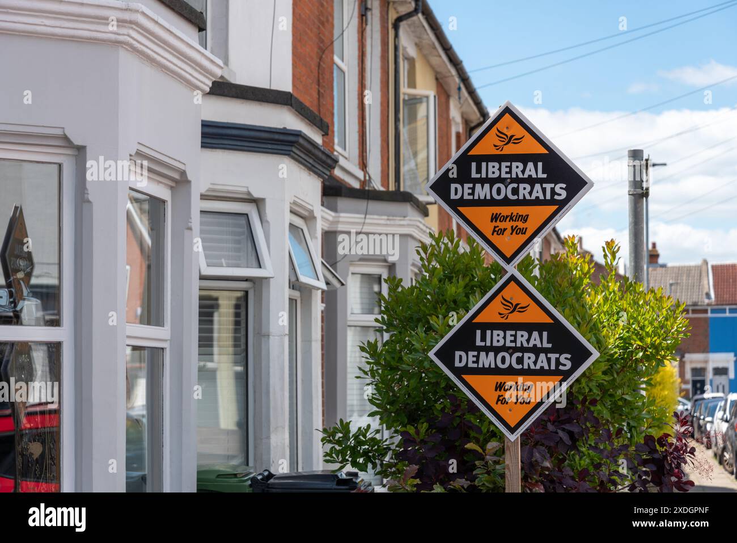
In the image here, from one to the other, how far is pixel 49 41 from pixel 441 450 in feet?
10.5

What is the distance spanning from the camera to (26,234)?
5.36 m

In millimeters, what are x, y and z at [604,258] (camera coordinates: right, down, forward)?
(1573, -87, 6684)

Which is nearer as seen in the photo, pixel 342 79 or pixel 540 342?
pixel 540 342

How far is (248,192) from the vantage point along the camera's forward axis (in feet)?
27.0

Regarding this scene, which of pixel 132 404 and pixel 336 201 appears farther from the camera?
pixel 336 201

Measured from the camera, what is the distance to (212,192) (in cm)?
812

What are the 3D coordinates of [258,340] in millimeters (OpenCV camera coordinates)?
(-936, 587, 8516)

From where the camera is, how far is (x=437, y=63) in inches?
724

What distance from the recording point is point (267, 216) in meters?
8.34

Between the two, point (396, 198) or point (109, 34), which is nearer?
point (109, 34)

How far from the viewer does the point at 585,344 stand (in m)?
4.64

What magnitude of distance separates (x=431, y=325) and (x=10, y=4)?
3166 mm

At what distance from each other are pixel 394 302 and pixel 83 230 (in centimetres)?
214

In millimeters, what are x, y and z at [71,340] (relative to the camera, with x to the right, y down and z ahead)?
(-1606, 371, 5422)

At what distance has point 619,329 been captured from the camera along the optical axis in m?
6.52

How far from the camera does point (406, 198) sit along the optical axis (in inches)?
482

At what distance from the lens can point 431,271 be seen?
21.6 feet

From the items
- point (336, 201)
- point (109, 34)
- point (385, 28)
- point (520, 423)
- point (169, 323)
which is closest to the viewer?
point (520, 423)

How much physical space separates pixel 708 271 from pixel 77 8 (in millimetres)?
69589

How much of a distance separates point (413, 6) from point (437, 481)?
1071cm

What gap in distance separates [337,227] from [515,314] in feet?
22.9

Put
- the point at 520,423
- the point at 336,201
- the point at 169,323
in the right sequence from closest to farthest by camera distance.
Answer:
the point at 520,423
the point at 169,323
the point at 336,201
